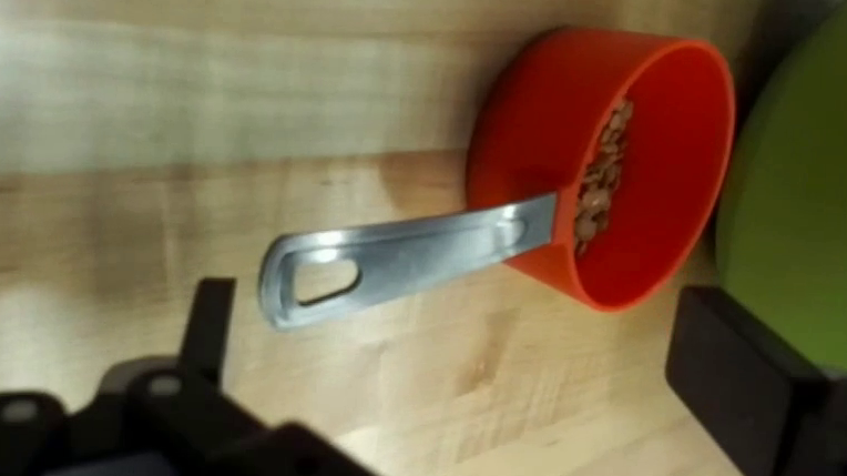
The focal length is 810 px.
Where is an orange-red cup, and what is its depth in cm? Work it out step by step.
Location: (590, 67)
Edge pixels: (554, 286), (638, 35)
Apparent span = √((638 − 554)² + (286 − 35)²) = 265 px
Actual span ≈ 6.4 cm
Depth = focal length × actual span ÷ apparent span = 810 × 6.4 ÷ 265 = 19.6 cm
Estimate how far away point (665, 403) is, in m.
0.35
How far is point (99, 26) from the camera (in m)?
0.14
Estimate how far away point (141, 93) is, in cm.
15.2
